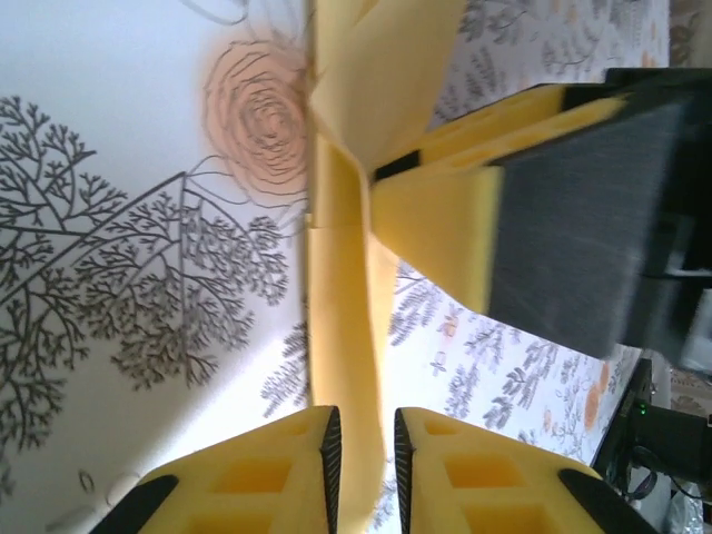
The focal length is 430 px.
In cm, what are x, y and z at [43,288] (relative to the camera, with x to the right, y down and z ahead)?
(-5.7, 0.4, 7.7)

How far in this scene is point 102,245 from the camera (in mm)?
84

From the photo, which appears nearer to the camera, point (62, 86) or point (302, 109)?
point (62, 86)

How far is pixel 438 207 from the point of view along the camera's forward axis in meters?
0.10

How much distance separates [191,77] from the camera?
0.309 feet

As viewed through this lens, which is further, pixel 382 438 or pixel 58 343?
pixel 382 438

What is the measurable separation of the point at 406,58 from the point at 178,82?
7.9cm

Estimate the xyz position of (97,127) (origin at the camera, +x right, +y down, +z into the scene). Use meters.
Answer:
(-0.050, -0.027, 0.082)

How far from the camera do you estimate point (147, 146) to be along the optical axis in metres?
0.09

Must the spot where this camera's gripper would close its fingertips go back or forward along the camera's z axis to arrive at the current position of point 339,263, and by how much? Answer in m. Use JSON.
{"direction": "forward", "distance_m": 0.033}

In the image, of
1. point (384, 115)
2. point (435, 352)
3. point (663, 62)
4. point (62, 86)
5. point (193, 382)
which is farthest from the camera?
point (663, 62)

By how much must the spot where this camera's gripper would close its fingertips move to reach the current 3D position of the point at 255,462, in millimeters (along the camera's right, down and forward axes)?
(-19, -3, -24)

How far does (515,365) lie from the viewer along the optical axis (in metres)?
0.23

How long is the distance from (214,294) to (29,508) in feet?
0.17

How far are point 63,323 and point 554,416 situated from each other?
295mm

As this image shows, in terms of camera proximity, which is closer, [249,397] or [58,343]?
[58,343]

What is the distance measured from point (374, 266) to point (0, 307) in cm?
9.0

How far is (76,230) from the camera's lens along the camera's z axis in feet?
0.26

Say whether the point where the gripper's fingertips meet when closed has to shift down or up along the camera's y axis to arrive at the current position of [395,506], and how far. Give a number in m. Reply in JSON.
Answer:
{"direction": "down", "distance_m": 0.055}

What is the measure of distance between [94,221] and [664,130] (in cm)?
11.1

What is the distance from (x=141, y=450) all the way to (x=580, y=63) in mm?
322

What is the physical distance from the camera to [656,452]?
0.41m

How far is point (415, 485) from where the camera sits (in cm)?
6.3

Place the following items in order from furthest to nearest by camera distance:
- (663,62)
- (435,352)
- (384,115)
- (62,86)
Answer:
(663,62) > (435,352) > (384,115) > (62,86)

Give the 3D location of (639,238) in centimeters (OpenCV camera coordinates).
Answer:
(5.9, -0.6, 9.1)

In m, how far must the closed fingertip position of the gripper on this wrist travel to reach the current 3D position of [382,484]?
0.06

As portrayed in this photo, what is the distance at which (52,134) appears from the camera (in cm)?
7.6
